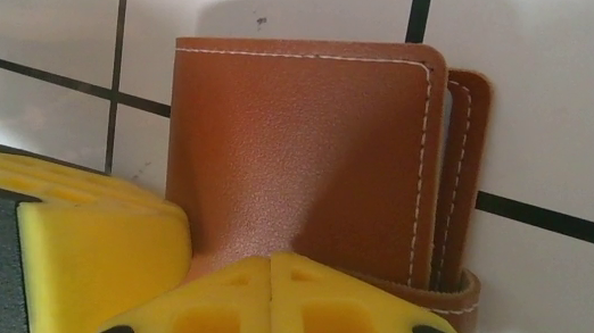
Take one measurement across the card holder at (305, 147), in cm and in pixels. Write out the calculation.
Actual size ≈ 7.2 cm
Edges: (169, 172), (475, 183)
Size in pixels = √((475 - 169)² + (183 - 172)²) = 306 px
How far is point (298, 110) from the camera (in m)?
0.09
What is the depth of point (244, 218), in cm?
10.3
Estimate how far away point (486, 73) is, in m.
0.09
